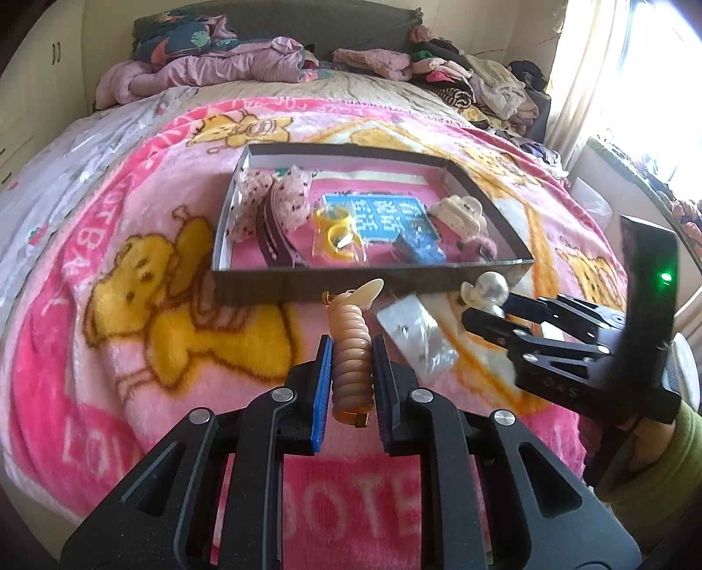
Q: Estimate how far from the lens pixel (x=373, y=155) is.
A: 0.357m
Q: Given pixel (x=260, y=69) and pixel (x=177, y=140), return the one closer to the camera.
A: pixel (x=177, y=140)
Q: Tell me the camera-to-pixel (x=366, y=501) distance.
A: 0.129m
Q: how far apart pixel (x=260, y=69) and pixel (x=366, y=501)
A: 1.371m
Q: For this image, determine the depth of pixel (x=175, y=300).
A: 0.183m
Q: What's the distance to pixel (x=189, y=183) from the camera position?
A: 0.290m
